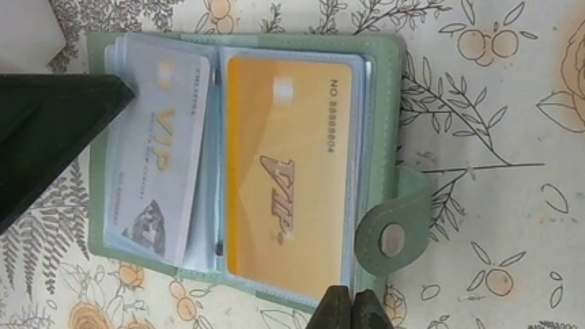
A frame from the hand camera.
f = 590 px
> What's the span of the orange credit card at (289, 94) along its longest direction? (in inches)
Approx. 3.4 in
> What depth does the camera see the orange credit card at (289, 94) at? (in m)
Approx. 0.208 m
